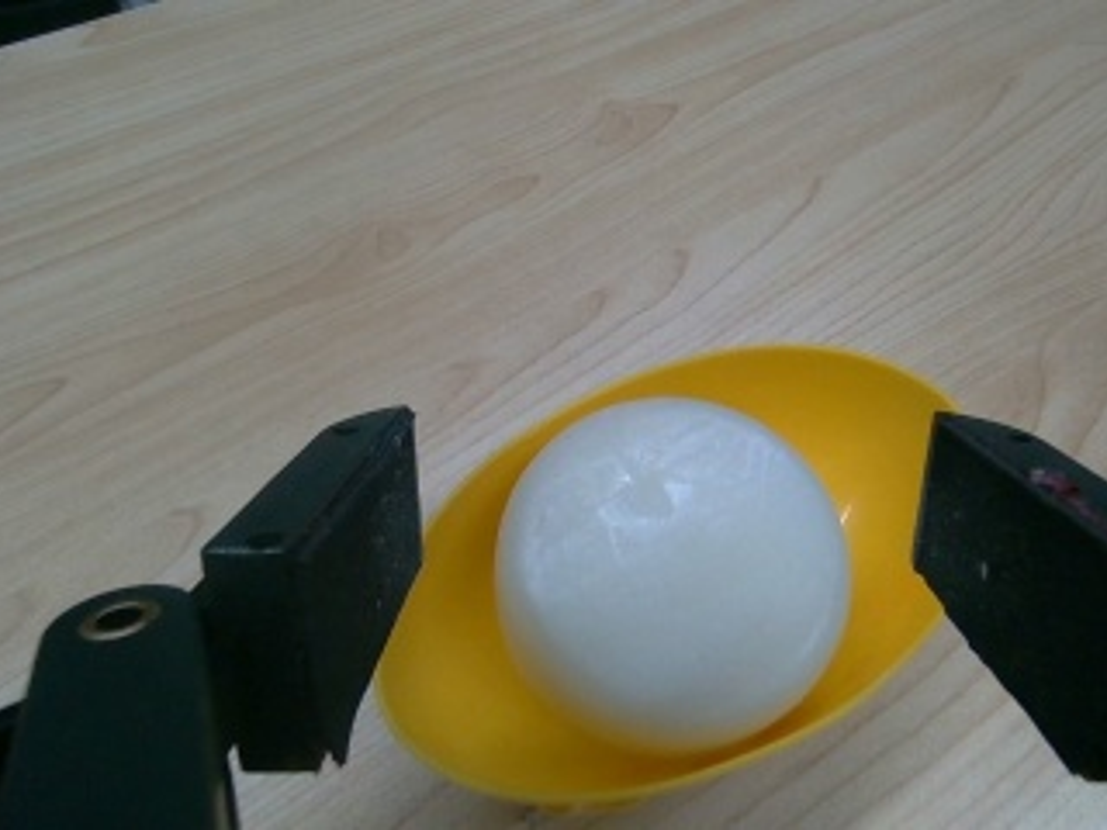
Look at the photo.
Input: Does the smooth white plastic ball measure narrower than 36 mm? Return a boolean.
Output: False
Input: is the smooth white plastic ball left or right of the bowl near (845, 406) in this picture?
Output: left
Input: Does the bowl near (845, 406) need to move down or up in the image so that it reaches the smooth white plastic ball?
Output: down
